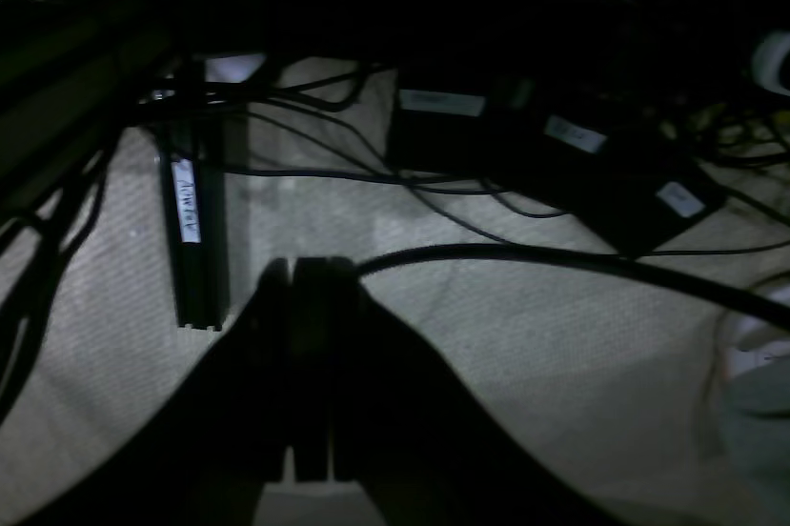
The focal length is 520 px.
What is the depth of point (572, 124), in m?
0.493
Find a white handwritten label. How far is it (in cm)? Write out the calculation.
Location: (185, 180)
Endpoints: (181, 160), (191, 242)
Apparent size = √((191 − 181)² + (242 − 160)²) = 83 px
Actual size ≈ 9.6 cm
Depth = focal length × actual size / apparent size = 520 × 9.6 / 83 = 60.1 cm
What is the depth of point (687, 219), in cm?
55.0
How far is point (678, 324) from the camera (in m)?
0.687
